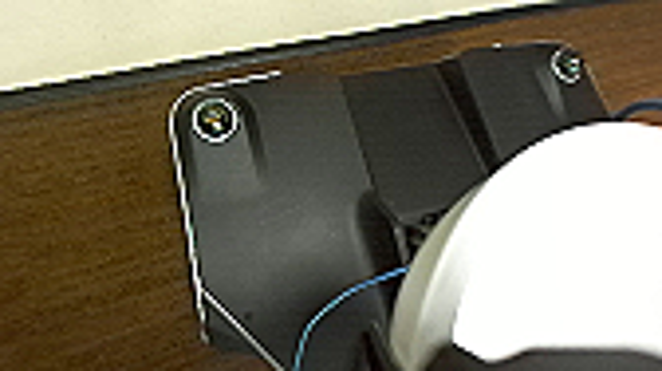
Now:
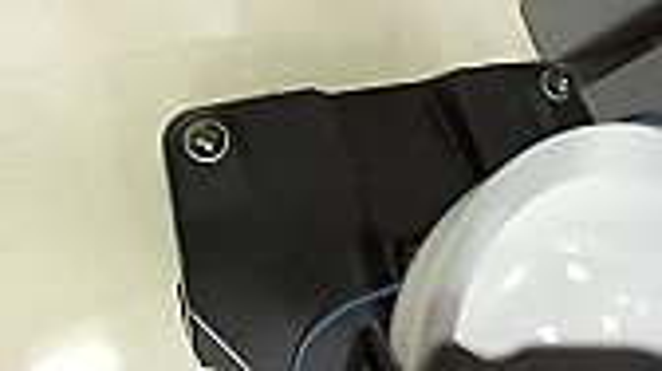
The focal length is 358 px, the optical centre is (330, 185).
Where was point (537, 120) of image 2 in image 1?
[548, 103]
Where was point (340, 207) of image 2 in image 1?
[348, 188]
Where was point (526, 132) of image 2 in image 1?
[536, 116]
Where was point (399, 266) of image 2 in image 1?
[408, 246]
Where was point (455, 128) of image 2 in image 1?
[464, 110]
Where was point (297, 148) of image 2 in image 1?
[305, 128]
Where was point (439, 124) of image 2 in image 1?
[448, 106]
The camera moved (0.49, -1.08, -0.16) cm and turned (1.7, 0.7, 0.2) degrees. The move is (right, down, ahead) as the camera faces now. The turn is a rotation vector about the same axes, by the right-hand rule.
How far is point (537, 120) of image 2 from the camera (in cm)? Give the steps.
Match in image 1: (548, 103)
Lens distortion: small
Corrected for the turn = (548, 103) rotated by (-1.7, -0.7, -0.2) degrees = (540, 114)
Disparity in y = 114 − 120 = -6 px, too small to triangulate
Estimated depth ≈ 54.8 cm
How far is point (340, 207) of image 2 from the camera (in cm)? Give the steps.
Match in image 1: (348, 188)
Lens distortion: small
Corrected for the turn = (348, 188) rotated by (-1.7, -0.7, -0.2) degrees = (344, 199)
Disparity in y = 199 − 207 = -8 px, too small to triangulate
Estimated depth ≈ 44.1 cm
